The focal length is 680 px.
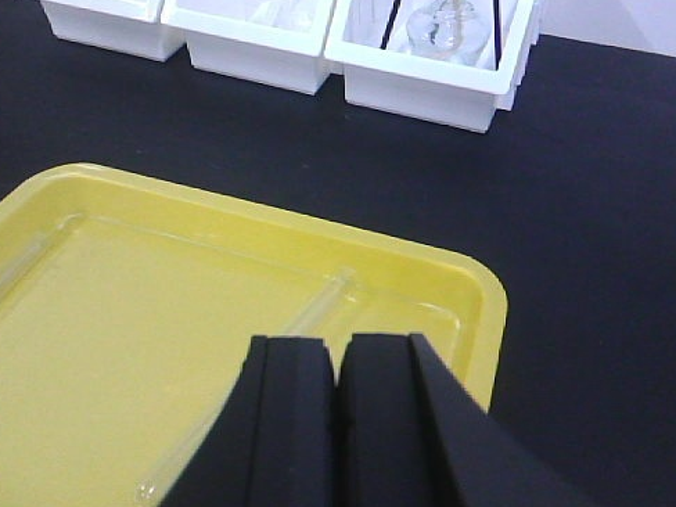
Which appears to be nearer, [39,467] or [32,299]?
[39,467]

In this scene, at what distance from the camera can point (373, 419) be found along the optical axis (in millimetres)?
97

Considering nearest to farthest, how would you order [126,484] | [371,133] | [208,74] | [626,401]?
[126,484] → [626,401] → [371,133] → [208,74]

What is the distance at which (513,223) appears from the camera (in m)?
0.501

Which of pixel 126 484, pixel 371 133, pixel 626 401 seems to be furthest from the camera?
pixel 371 133

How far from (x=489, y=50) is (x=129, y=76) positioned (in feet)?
1.113

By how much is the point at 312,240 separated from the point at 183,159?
0.166m

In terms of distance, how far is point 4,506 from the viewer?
0.341 metres

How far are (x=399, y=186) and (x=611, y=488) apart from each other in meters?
0.258

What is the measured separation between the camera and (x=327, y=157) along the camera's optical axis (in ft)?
1.816

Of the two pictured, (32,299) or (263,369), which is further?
(32,299)

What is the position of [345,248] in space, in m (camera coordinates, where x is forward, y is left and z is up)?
(0.437, -0.005, 0.003)

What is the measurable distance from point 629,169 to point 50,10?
55.8 cm

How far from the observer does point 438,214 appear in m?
0.506

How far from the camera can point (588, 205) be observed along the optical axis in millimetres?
517

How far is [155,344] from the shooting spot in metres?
0.412

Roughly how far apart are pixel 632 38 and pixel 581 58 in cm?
6.2

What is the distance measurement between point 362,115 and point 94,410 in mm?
340

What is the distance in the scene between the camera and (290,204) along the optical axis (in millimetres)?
509

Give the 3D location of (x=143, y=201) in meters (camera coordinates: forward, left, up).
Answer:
(0.470, 0.134, 0.036)

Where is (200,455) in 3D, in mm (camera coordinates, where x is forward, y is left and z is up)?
(86, 17, -25)

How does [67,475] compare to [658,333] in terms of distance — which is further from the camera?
[658,333]

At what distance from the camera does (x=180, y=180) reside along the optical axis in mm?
528
